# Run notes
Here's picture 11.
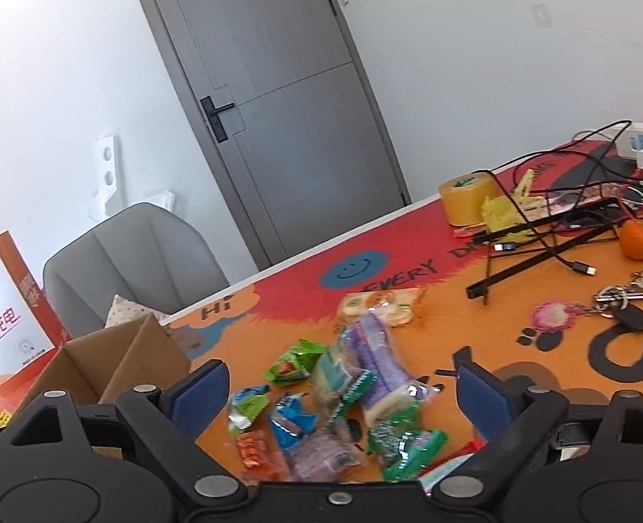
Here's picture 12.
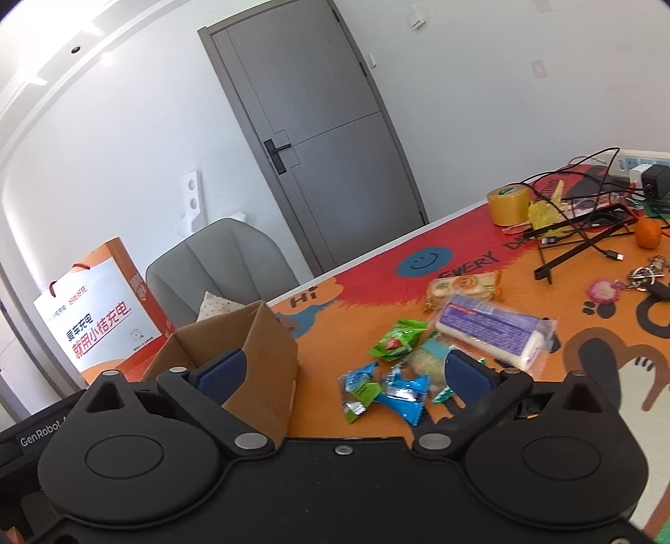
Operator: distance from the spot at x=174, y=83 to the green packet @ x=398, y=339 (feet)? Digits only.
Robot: 7
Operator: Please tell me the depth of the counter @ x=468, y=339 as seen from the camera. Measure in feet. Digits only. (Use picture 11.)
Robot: 1
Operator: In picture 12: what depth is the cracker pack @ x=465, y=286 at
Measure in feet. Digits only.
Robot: 1
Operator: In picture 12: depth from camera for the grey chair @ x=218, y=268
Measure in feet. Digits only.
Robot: 3
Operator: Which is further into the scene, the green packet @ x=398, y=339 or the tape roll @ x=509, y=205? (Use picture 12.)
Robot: tape roll
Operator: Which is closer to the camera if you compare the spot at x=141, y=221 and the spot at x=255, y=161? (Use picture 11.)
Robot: spot at x=141, y=221
